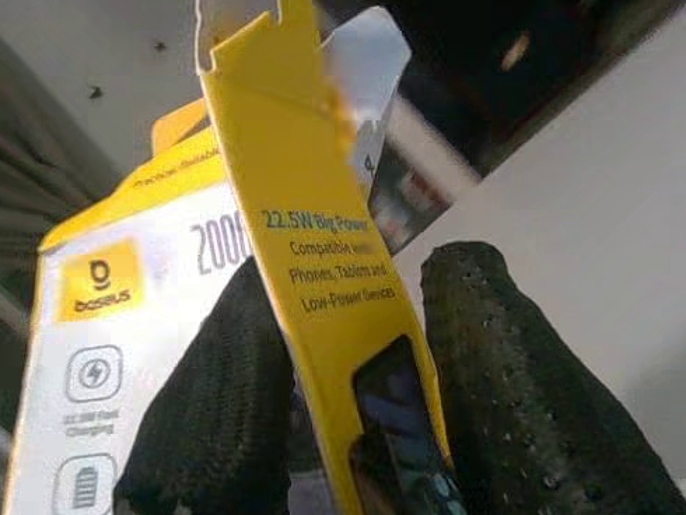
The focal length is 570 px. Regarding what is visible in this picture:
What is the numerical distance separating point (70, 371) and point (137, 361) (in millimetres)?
16

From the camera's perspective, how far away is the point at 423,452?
7.8cm

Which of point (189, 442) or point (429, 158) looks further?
point (429, 158)

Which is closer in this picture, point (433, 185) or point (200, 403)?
point (200, 403)

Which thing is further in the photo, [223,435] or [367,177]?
[367,177]

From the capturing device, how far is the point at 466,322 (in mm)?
76

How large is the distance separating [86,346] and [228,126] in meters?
0.072

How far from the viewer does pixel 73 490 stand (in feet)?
0.390

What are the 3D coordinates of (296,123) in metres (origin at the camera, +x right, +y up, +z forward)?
(-0.009, 0.025, 0.107)

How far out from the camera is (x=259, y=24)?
0.104 m

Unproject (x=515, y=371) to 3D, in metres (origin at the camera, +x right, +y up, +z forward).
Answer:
(0.020, -0.013, 0.067)

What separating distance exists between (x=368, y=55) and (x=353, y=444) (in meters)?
0.101

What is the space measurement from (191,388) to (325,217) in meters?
0.041

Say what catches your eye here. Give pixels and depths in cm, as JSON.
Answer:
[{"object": "yellow package", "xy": [283, 318], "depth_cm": 7.6}]

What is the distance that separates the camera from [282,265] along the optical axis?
8.1 centimetres

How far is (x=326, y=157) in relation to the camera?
0.110m

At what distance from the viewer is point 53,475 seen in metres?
0.120

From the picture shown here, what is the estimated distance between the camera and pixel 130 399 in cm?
12.5
